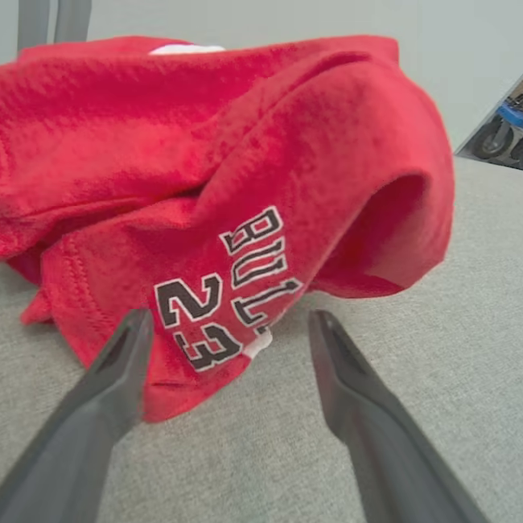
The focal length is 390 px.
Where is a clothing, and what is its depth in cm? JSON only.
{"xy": [189, 186], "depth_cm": 13.6}
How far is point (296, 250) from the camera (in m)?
0.106
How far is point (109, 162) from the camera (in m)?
0.142
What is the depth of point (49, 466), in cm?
6.7
